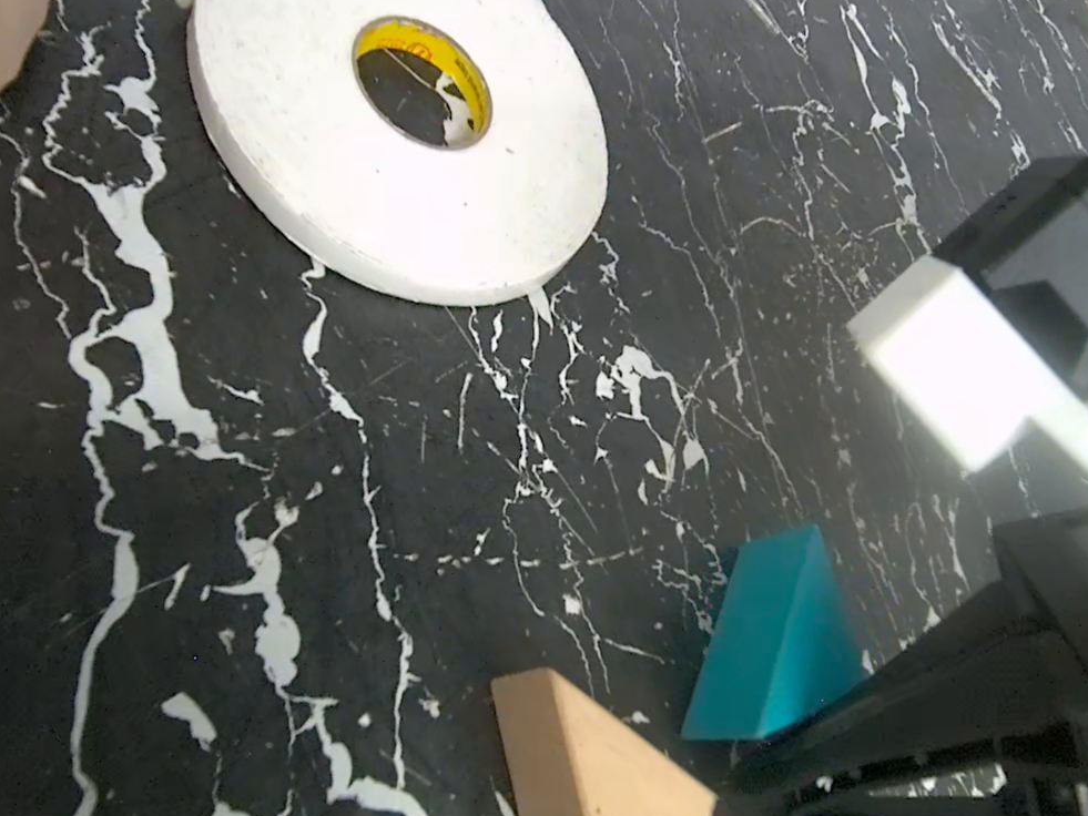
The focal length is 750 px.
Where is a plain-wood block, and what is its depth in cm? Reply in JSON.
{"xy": [614, 812], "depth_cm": 14.4}
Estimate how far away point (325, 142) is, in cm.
18.6
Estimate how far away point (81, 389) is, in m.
0.150
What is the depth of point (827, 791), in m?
0.159
